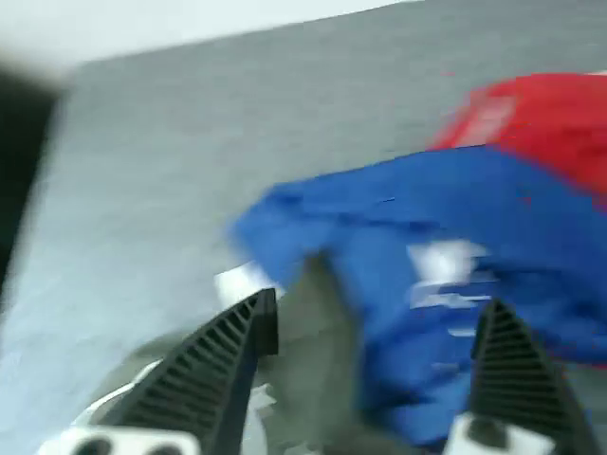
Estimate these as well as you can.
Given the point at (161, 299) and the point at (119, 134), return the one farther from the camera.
The point at (119, 134).
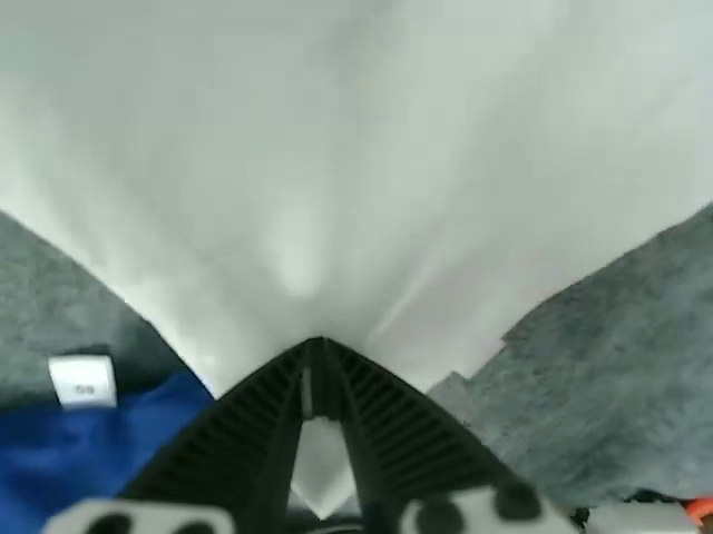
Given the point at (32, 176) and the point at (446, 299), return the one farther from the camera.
The point at (446, 299).
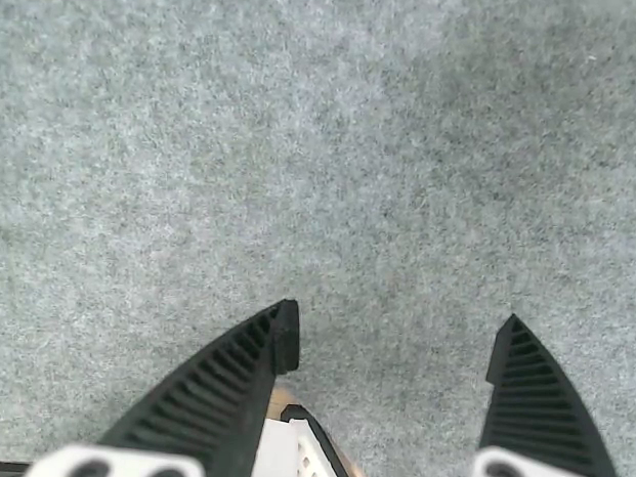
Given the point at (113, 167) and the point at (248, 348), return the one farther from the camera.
The point at (113, 167).
